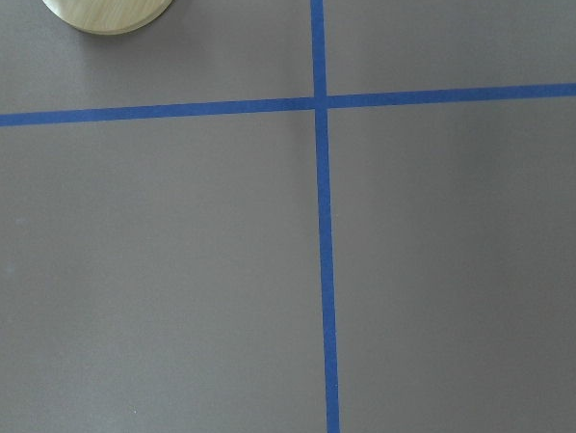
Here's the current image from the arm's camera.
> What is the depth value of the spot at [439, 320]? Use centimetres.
34.8 cm
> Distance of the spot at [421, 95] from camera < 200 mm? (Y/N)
N
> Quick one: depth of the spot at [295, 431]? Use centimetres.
35.6 cm
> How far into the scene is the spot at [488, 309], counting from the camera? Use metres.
0.346 m
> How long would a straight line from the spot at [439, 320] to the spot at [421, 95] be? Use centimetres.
17.6 cm
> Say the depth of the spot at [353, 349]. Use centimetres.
35.3 cm
